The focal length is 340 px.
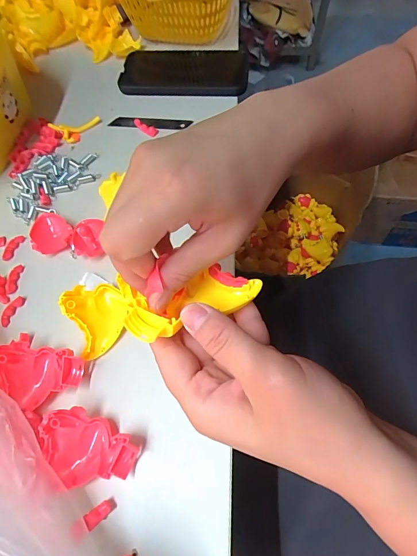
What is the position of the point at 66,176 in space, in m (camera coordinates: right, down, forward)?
(-0.154, -0.111, 0.366)

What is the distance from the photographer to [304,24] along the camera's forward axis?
1501 mm

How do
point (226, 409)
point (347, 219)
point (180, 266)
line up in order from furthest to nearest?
point (347, 219) → point (180, 266) → point (226, 409)

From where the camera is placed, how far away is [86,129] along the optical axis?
1.345ft

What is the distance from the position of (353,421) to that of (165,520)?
0.528 feet

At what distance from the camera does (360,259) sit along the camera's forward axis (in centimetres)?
116.4

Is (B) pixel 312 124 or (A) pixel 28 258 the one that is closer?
(B) pixel 312 124

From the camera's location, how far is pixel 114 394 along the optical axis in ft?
0.862

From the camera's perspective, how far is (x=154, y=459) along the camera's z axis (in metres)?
0.245

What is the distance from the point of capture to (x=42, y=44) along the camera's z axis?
1.568ft

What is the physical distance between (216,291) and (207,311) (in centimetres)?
3.5

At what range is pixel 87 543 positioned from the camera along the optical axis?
215 mm

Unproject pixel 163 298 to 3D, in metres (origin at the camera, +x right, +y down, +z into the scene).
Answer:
(-0.025, 0.012, 0.191)

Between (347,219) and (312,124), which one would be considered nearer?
(312,124)

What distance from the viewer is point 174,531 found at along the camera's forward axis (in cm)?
23.0

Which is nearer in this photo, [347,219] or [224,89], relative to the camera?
[224,89]

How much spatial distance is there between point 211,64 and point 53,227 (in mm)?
321

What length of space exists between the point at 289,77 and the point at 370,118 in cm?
149.3

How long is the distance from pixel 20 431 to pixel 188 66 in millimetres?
479

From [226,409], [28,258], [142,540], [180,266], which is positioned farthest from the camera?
[28,258]

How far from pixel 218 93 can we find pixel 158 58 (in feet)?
0.411

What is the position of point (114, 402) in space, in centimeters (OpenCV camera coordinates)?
(-7.3, 9.6, 26.0)

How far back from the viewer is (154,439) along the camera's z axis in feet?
0.819
